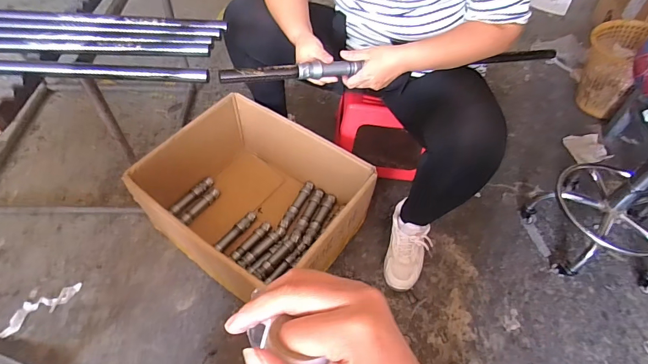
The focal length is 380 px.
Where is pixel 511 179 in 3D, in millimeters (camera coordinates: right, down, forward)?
(564, -7, 1149)

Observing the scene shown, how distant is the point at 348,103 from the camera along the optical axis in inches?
38.53

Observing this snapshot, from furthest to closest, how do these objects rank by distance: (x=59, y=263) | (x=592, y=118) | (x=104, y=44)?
(x=592, y=118) > (x=59, y=263) > (x=104, y=44)

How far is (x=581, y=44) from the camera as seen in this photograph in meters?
1.456

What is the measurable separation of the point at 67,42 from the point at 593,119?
1474mm

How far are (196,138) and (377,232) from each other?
1.741 ft

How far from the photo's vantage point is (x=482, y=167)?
0.703 m

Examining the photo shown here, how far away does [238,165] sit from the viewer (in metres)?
1.169

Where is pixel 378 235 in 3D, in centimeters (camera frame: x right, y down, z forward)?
(14.5, 14.2, 102.4)

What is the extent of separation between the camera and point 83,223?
1.020 metres

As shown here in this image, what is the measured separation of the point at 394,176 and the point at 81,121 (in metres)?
1.006

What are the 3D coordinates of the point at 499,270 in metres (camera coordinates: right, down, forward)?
(0.456, 0.229, 0.992)

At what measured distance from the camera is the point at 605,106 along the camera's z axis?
1.219 metres

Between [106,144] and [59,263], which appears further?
[106,144]

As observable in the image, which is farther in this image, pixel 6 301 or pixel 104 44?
pixel 6 301

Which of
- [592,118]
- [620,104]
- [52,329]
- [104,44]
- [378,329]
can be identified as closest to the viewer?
[378,329]

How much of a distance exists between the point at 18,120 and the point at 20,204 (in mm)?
355

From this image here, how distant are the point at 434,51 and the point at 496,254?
59.0cm

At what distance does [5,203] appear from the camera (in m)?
1.034

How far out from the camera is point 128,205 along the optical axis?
3.459 feet

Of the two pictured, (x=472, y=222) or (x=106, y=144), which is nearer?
(x=472, y=222)

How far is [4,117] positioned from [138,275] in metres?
0.489

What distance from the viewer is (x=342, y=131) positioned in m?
1.002
